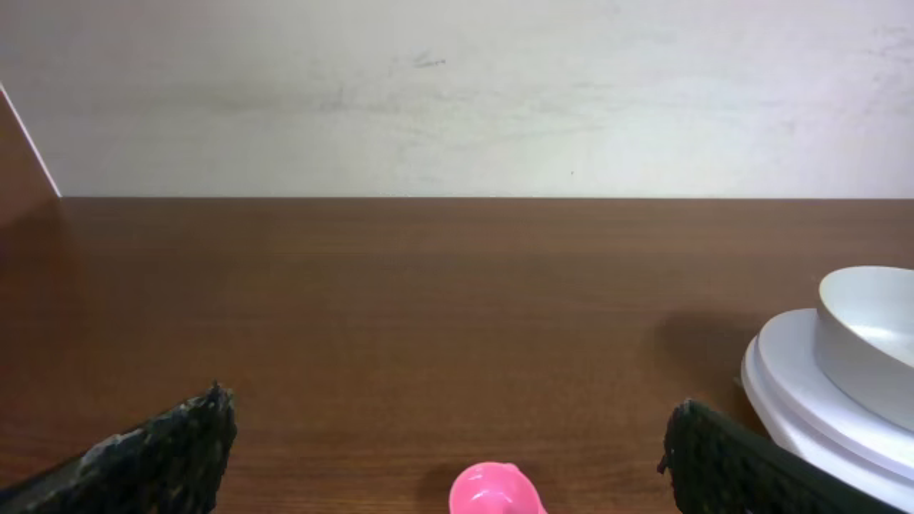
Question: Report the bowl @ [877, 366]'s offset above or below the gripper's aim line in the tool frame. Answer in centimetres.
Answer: 8.5 centimetres down.

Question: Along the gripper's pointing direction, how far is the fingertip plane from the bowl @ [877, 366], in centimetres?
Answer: About 12.1 centimetres.

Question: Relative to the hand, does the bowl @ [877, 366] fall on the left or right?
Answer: Right.

